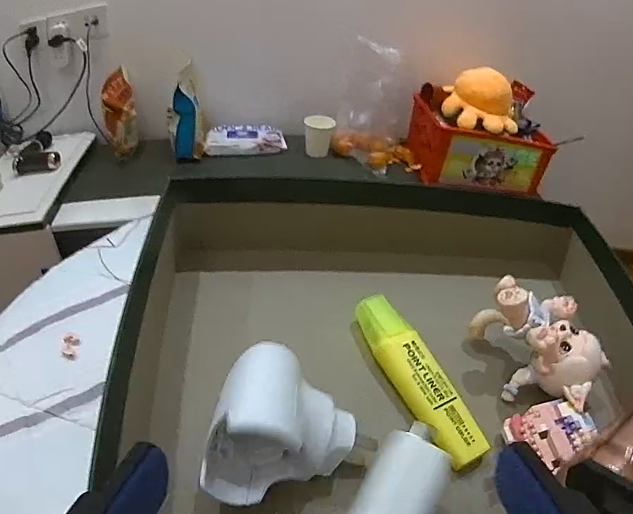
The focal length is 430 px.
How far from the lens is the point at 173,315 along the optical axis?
9.13 inches

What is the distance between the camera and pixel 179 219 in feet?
0.815

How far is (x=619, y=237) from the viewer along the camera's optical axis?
4.810ft

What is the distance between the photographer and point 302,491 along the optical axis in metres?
0.166

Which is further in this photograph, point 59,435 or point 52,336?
point 52,336

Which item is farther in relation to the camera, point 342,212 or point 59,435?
point 342,212

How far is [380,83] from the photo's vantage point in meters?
0.925

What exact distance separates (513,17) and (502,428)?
3.609 ft

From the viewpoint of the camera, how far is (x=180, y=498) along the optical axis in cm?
15.7

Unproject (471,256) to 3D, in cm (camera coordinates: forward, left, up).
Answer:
(28.5, -10.6, 0.3)

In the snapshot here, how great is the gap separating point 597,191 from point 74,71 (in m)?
1.659

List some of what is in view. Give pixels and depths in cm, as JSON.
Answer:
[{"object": "pig-faced doll", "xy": [546, 345], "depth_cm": 19.1}, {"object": "dark-rimmed tray", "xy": [121, 355], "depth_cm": 15.5}, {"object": "striped cloth", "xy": [9, 418], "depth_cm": 17.3}, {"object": "yellow highlighter", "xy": [420, 380], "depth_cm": 19.8}, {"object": "flat white charger", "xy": [395, 513], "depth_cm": 12.6}, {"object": "white plug adapter", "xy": [269, 425], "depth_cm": 14.0}]

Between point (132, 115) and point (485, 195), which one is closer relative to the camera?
point (485, 195)

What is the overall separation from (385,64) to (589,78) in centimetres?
67.6

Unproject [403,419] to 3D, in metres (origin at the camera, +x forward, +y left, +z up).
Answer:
(0.197, -0.043, -0.078)

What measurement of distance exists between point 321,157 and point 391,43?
1.121ft

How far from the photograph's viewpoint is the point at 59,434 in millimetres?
173

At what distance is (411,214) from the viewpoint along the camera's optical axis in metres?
0.266
